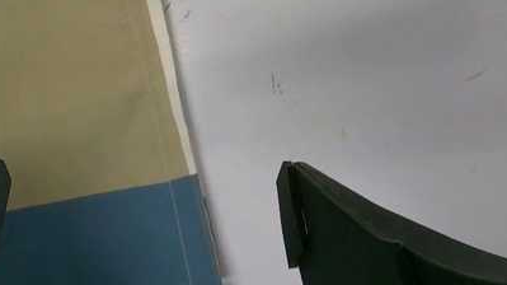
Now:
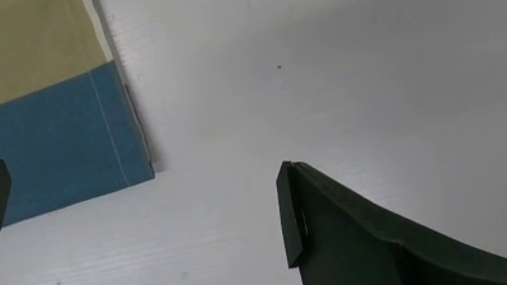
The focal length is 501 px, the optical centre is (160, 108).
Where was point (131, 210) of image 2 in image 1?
out of view
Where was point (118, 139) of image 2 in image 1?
[192, 254]
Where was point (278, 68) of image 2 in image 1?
hidden
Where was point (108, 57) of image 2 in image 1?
[191, 170]
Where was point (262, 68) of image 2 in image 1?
hidden
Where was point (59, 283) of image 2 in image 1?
out of view
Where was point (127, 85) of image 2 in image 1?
[207, 199]
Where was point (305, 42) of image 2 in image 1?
[400, 181]
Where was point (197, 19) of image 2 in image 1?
[289, 143]
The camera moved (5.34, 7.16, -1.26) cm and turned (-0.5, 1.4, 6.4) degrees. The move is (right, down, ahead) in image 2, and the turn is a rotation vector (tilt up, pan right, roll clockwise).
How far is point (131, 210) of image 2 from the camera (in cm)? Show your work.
Same point in image 1: out of view, so can't triangulate
Estimated depth ≈ 37.0 cm
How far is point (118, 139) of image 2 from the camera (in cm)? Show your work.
Same point in image 1: (192, 254)
Lens distortion: small
Corrected for the turn = (192, 254) rotated by (0.5, -1.4, -6.4) degrees = (195, 245)
Shift in y = 245 - 139 = 106 px
Pixels from centre = 245 - 108 = 137 px
Depth = (focal length * move down - pixels from centre * move ahead) / shift = (501 * 7.16 - 137 * (-1.26)) / 106 = (3587.16 - (-172.62)) / 106 = 3759.78 / 106 = 35.5 cm
